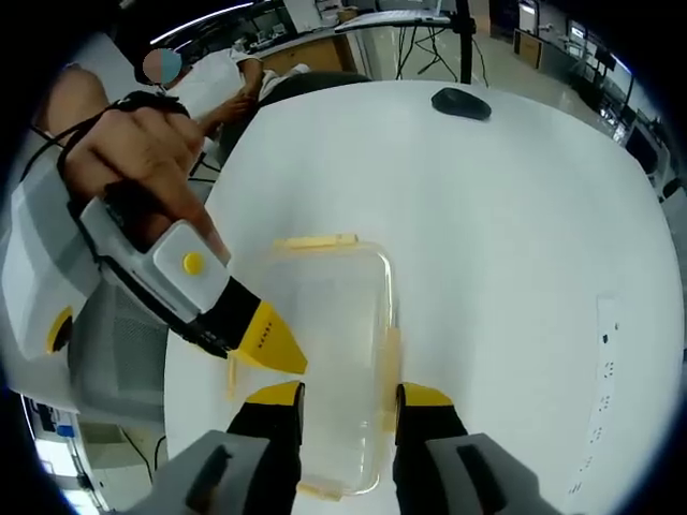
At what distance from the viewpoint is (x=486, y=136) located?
239 mm

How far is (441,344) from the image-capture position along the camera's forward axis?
17.9cm

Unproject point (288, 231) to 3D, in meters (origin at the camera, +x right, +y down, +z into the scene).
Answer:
(-0.067, -0.053, 0.257)

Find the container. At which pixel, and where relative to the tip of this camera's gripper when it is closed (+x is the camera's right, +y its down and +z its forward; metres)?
(333, 354), offset (-0.022, 0.017, 0.072)

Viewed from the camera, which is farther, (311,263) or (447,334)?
(311,263)

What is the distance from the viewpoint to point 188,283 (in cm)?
6.4

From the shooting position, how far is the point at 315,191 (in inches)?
10.57

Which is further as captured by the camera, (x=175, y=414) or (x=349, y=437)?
(x=175, y=414)

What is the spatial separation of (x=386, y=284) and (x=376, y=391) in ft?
0.323

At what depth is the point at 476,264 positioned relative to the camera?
0.634ft

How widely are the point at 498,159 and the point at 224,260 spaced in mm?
329

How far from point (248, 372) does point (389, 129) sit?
0.371 m

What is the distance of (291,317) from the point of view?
221mm

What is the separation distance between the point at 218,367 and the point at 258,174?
28.5 cm

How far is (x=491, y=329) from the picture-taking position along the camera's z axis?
17.1cm

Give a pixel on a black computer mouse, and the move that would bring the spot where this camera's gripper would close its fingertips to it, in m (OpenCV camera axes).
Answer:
[462,103], offset (0.177, -0.333, 0.120)

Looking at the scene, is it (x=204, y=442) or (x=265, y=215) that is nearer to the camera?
(x=204, y=442)

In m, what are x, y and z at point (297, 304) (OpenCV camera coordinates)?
(-0.048, 0.029, 0.224)

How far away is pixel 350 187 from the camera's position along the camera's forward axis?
0.257 m
